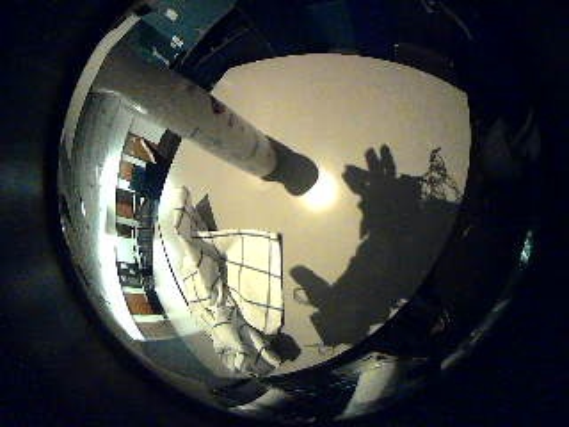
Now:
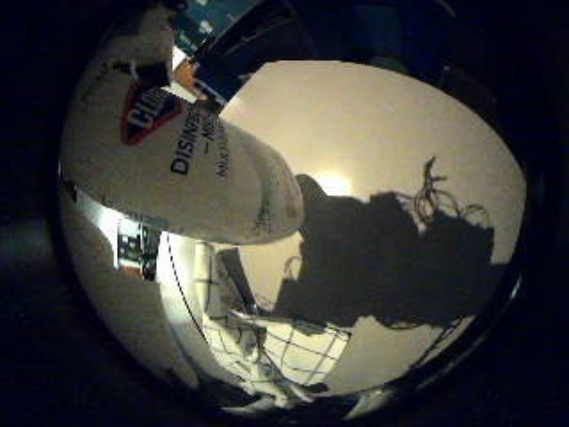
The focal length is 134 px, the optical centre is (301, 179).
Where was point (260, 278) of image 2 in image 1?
[221, 207]
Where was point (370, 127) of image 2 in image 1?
[283, 91]
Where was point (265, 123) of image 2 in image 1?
hidden
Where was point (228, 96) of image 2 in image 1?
hidden
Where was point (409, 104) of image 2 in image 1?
[311, 70]
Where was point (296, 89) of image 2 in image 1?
[245, 83]
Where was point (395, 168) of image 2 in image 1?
[294, 107]
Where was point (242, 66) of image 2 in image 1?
[214, 75]
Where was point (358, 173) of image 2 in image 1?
[273, 117]
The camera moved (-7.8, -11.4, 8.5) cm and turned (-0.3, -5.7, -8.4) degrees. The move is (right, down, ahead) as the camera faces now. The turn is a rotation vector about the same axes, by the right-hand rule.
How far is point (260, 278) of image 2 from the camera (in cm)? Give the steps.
Same point in image 1: (221, 207)
Lens distortion: too large to triangulate
Depth by eye ≈ 16.3 cm
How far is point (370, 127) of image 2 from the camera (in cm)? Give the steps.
Same point in image 1: (283, 91)
Lens distortion: too large to triangulate
Depth by eye ≈ 15.9 cm
